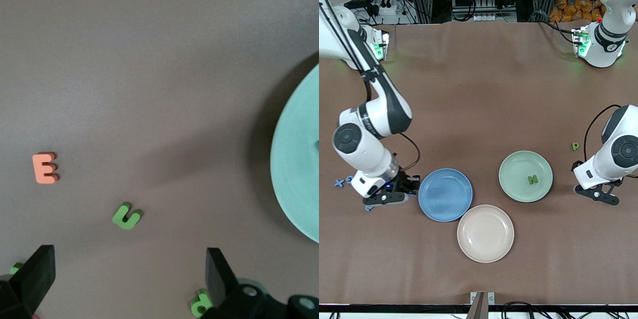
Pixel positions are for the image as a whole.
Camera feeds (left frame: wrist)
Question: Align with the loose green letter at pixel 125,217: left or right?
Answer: left

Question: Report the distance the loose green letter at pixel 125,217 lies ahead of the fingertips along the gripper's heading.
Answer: 4.4 inches

